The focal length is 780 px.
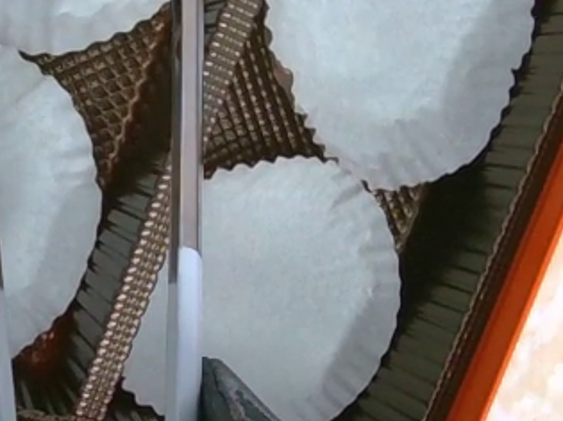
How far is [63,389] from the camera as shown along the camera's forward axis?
19.9 centimetres

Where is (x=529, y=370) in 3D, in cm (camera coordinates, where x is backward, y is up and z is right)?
(-31.7, -6.2, 9.2)

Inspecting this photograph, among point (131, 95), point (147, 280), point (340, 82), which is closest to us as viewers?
point (147, 280)

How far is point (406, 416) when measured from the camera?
246 mm

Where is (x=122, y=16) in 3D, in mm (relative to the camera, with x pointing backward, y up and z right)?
(-212, 53, -44)

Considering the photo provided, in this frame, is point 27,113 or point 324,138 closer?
point 27,113

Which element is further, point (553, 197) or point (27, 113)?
point (553, 197)

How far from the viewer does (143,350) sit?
0.737 feet

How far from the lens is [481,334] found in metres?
0.24

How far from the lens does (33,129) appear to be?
0.21 m

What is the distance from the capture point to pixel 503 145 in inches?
10.04

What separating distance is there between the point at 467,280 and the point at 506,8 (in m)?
0.09

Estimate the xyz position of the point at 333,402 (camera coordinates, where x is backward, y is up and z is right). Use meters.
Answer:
(-0.262, -0.064, 0.016)

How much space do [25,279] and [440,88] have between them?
140 mm

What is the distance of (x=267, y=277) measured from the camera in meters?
0.25

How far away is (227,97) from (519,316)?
0.338 feet

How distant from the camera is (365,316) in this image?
0.854ft

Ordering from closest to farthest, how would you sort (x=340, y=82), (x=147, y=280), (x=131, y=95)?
(x=147, y=280), (x=131, y=95), (x=340, y=82)

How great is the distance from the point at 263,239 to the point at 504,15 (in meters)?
0.10

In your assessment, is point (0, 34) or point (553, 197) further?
point (553, 197)

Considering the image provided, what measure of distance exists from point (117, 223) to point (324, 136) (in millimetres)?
68

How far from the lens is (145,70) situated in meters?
0.22

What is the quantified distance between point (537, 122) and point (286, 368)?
0.348 feet
